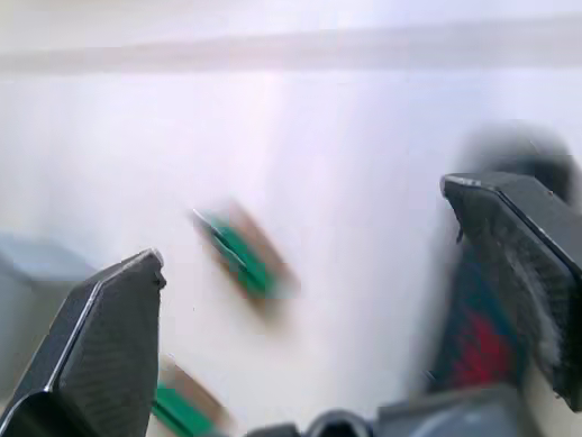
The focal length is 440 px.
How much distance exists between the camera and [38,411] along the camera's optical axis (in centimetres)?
6.1

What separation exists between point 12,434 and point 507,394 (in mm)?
65

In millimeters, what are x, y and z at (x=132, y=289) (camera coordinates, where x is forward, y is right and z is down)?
(90, -33, 15)

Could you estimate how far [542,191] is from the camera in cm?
7.9

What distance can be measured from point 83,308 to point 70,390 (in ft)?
0.051

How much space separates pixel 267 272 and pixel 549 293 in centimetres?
14.0

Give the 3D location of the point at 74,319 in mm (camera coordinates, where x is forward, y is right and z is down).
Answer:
(72, -36, 17)

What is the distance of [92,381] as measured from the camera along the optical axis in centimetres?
6.8

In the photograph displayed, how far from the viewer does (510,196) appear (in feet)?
0.260

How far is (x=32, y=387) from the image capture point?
6.2 centimetres

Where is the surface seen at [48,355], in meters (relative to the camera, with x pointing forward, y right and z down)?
(0.066, -0.037, 0.021)

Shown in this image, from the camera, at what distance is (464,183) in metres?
0.094

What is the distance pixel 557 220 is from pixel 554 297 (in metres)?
0.013

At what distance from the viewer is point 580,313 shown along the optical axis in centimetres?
6.3

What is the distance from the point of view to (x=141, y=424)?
7.9 cm

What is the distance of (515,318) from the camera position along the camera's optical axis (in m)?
0.081
